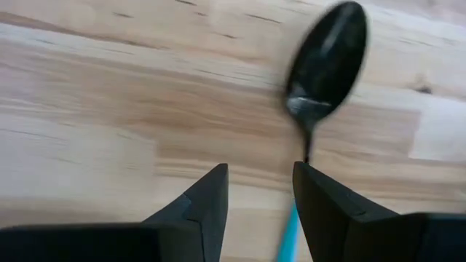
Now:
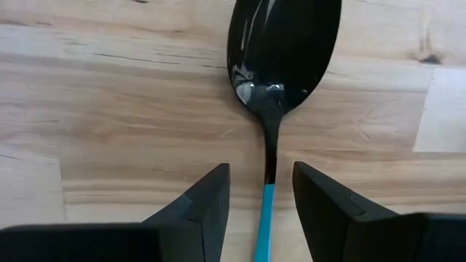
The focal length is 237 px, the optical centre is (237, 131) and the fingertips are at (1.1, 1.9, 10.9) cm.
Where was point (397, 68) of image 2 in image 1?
[399, 94]
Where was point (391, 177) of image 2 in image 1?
[391, 175]
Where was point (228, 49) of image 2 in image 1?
[288, 73]
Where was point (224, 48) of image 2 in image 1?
[282, 72]
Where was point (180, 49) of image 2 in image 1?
[251, 71]
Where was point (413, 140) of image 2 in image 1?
[409, 148]
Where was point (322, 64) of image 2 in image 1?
[347, 87]
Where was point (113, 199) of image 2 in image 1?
[191, 174]
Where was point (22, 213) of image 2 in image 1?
[128, 179]
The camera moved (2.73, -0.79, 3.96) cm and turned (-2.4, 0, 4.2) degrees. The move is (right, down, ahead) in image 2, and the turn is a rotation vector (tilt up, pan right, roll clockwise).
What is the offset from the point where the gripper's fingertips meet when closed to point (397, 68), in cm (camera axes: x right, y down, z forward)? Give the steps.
In image 1: (399, 94)
Lens distortion: small
Corrected for the turn = (399, 94) rotated by (2.4, 0, -4.2) degrees = (397, 72)
Parallax in y = 72 - 68 = 4 px, too small to triangulate
Depth ≈ 10.9 cm
Right of the camera = (x - centre x) × depth / focal length = (397 - 237) × 10.9 / 237 = 7.4 cm
Down from the camera = (y - centre y) × depth / focal length = (68 - 131) × 10.9 / 237 = -2.9 cm
Offset = (right, down, depth) - fingertips = (7.4, -2.9, 10.9) - (1.1, 1.9, 10.9) = (6.3, -4.8, 0.0) cm
Would the fingertips close on that exact spot? no
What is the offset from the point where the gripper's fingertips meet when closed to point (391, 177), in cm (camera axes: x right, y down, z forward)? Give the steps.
In image 1: (391, 175)
Lens distortion: small
Corrected for the turn = (391, 175) rotated by (2.4, 0, -4.2) degrees = (393, 154)
Parallax in y = 154 - 177 = -23 px
Pixels from centre = 154 - 131 = 23 px
Depth = (focal length × move down - pixels from centre × move ahead) / parallax = (237 × (-0.79) - 23 × 3.96) / (-23) = (-187.23 - 91.08) / (-23) = -278.31 / (-23) = 12.1 cm
Right of the camera = (x - centre x) × depth / focal length = (391 - 237) × 12.1 / 237 = 7.9 cm
Down from the camera = (y - centre y) × depth / focal length = (177 - 131) × 12.1 / 237 = 2.3 cm
Offset = (right, down, depth) - fingertips = (7.9, 2.3, 12.1) - (1.1, 1.9, 10.9) = (6.8, 0.4, 1.2) cm
Would the fingertips close on that exact spot? no
